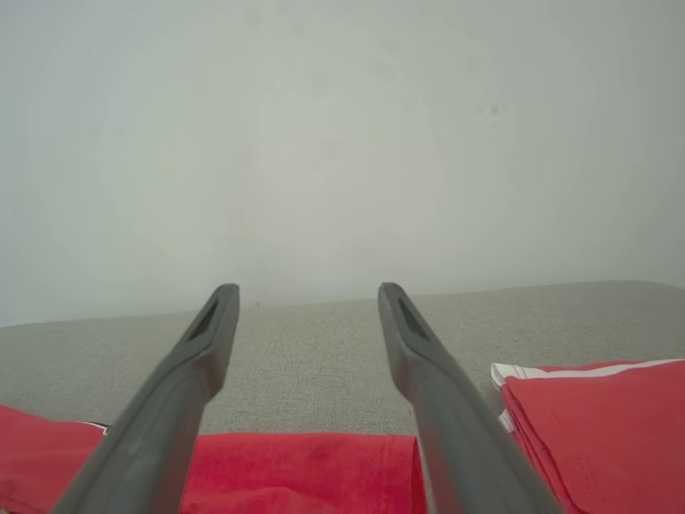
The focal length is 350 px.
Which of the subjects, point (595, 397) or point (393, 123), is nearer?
point (595, 397)

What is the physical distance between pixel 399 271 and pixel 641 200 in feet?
1.213

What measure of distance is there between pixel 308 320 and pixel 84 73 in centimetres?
49.5

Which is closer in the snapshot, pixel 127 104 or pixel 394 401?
pixel 394 401

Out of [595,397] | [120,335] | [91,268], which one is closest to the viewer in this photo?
[595,397]

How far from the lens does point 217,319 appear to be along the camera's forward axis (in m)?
0.086

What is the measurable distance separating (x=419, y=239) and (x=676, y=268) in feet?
1.350

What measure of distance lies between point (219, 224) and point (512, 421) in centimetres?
49.8

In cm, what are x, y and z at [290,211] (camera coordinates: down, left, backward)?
(-7.4, 8.5, -56.3)

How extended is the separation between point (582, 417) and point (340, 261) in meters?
0.422

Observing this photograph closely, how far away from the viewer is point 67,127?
51.7 centimetres

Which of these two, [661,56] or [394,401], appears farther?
[661,56]

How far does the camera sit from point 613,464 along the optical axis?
0.591 ft

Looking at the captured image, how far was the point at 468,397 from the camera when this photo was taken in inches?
2.70

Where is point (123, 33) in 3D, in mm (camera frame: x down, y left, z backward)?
(-316, 309, -463)

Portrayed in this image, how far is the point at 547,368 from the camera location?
0.843ft

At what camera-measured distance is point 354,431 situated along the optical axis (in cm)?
25.4

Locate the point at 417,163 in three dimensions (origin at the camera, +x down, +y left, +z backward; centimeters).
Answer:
(-13.8, -11.0, -52.7)

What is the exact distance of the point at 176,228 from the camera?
22.93 inches

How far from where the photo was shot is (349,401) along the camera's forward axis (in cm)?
28.1

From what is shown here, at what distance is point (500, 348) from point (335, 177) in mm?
333

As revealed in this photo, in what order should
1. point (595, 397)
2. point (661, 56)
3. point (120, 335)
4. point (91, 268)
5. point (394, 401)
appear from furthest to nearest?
point (91, 268)
point (661, 56)
point (120, 335)
point (394, 401)
point (595, 397)

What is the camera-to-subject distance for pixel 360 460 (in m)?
0.206
